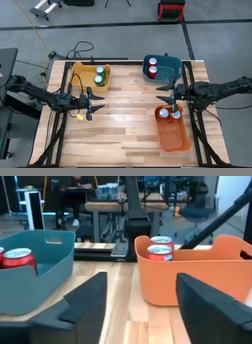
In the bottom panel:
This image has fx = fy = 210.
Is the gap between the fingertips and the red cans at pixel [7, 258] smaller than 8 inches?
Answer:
no
